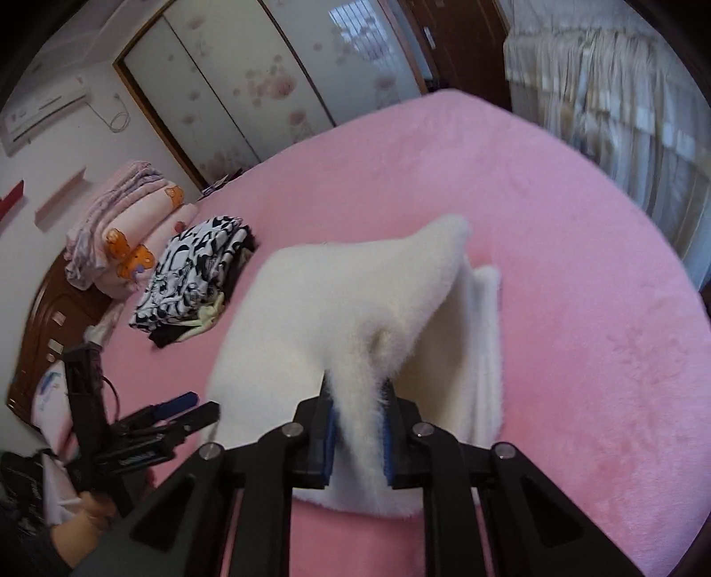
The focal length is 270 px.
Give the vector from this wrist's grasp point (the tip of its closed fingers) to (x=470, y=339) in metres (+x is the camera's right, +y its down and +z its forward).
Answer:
(0.093, -0.008, 0.079)

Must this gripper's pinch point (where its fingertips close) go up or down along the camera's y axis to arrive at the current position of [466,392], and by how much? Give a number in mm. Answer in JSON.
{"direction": "down", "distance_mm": 30}

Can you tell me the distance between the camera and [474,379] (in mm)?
193

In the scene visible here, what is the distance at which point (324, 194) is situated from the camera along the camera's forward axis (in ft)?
1.92

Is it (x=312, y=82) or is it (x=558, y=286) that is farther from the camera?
(x=312, y=82)

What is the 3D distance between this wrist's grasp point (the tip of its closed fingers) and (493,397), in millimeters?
120

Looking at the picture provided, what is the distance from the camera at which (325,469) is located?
0.212 ft

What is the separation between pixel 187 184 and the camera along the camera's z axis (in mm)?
1861

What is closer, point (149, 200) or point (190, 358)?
point (190, 358)

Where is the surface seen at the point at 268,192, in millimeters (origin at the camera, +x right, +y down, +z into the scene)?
(-293, -374, 814)

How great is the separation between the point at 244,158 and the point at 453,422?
92.36 inches

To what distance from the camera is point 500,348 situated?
206mm

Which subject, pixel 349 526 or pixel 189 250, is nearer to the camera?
pixel 349 526

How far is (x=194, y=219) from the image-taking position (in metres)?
1.21

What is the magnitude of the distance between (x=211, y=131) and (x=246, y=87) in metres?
0.49

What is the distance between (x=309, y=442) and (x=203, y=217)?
1.36 meters

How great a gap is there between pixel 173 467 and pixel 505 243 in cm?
53.0

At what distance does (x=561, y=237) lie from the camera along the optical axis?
0.24 meters

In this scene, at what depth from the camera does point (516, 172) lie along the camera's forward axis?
34.2cm

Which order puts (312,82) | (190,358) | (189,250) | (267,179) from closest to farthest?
1. (190,358)
2. (189,250)
3. (267,179)
4. (312,82)

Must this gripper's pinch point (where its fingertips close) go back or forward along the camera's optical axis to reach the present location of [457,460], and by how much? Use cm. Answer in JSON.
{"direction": "back", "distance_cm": 6.8}

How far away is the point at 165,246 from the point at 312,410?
4.437 ft

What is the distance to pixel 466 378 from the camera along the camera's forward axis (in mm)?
192

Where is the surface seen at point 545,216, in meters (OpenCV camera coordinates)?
(0.238, -0.112, 0.268)

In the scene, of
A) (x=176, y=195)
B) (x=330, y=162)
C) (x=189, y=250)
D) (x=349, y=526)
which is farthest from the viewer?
(x=176, y=195)

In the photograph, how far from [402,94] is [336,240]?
5.651 feet

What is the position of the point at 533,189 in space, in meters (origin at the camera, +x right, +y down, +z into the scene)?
(0.255, -0.166, 0.303)
